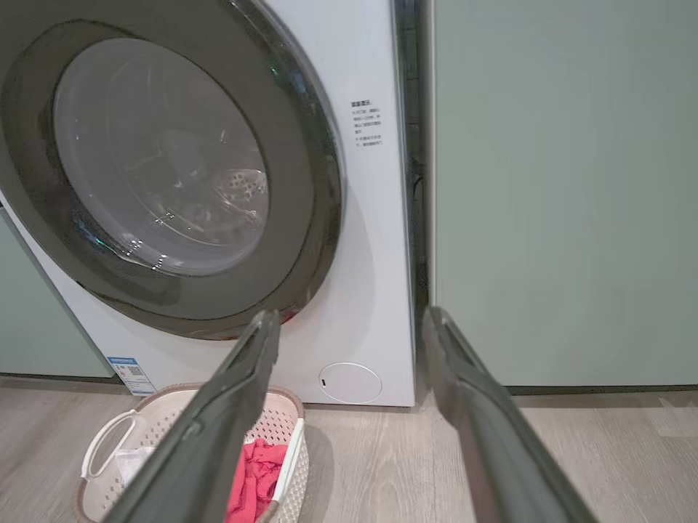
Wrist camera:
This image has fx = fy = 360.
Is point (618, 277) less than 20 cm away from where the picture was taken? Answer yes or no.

No

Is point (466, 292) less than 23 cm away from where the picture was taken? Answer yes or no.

No

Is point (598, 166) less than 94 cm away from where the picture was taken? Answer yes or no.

Yes

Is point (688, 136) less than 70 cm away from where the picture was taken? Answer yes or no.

Yes

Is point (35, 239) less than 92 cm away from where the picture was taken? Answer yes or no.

Yes

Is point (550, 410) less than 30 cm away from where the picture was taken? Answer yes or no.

No

